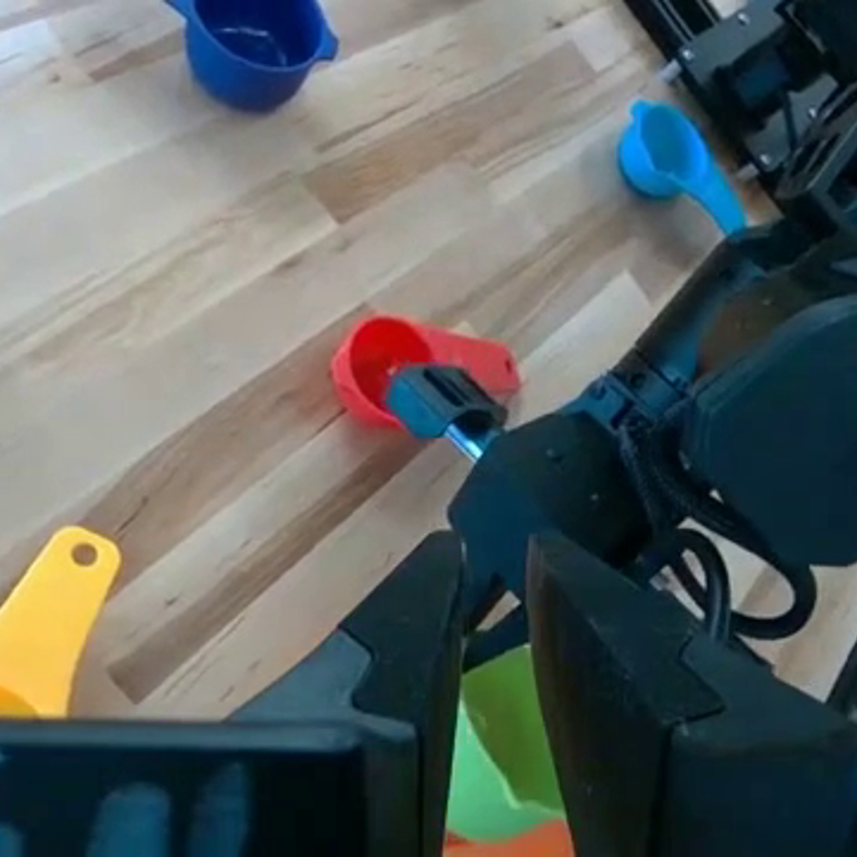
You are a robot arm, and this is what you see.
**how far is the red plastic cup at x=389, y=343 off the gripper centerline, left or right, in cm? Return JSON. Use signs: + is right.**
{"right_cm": -3.6}

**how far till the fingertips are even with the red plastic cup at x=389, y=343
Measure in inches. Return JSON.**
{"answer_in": 12.8}

